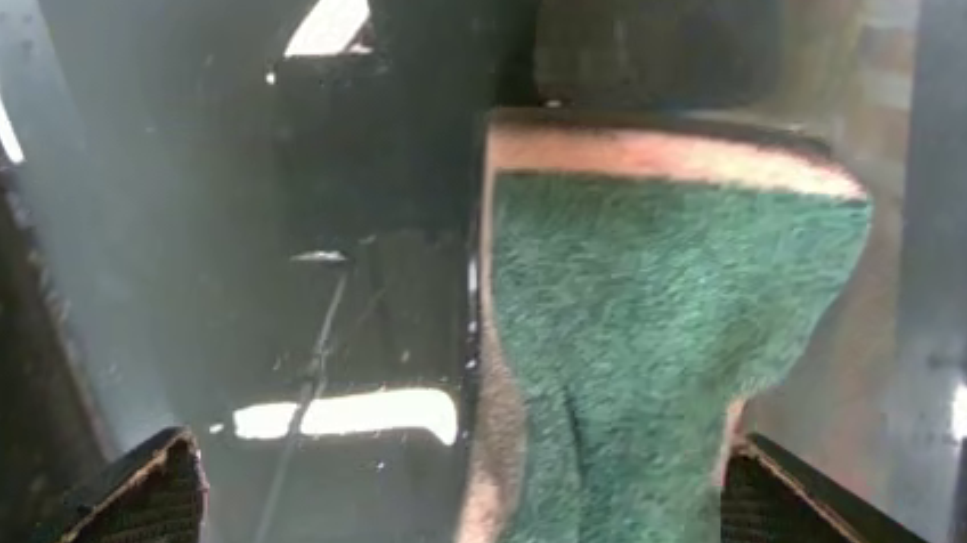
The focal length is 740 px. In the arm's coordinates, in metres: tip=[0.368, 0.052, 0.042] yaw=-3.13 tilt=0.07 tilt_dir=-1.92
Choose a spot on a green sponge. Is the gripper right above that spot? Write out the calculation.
Green sponge: pixel (648, 363)
Spot straight below the gripper: (453, 303)
Offset right in the image ≈ 0.028 m
Offset up in the image ≈ 0.006 m, ignoring height (the point only appears below the landing spot because of the viewpoint)
Image right, in the arm's axes = (cos(yaw), sin(yaw)) = (cos(-3.13), sin(-3.13)) = (-1.000, -0.012)
Image up, in the arm's axes = (-sin(yaw), cos(yaw)) = (0.012, -1.000)
Move = offset right × image right + offset up × image up = 0.028 × (-1.000, -0.012) + 0.006 × (0.012, -1.000) = (-0.028, -0.006) m
Goal = tip + move = (0.368, 0.052) + (-0.028, -0.006) = (0.340, 0.046) m
Distance to move = √((-0.028)² + (-0.006)²) = 0.029 m
Lined up (within 0.02 m)? 0.029 ≥ 0.02, so no
